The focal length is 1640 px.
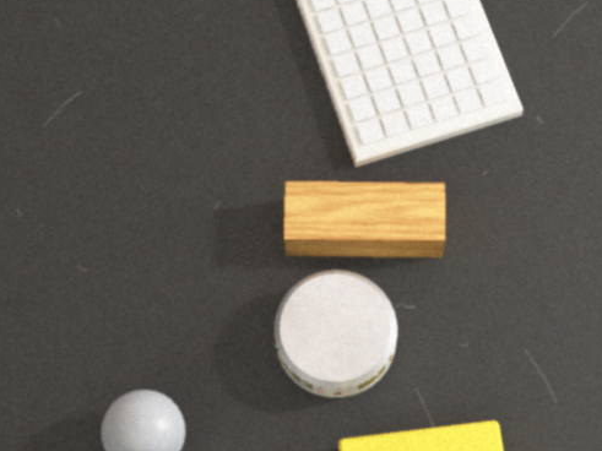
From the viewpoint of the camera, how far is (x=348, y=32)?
1235mm

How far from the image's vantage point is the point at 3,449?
45.42 inches

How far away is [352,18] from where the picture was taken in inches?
48.63

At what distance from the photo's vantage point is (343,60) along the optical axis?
122.4 centimetres

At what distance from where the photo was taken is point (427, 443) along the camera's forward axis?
1120mm

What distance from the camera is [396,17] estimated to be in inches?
48.73

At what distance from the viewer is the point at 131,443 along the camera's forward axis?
1098 millimetres

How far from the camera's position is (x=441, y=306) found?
1.177 m

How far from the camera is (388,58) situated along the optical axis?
4.015 feet
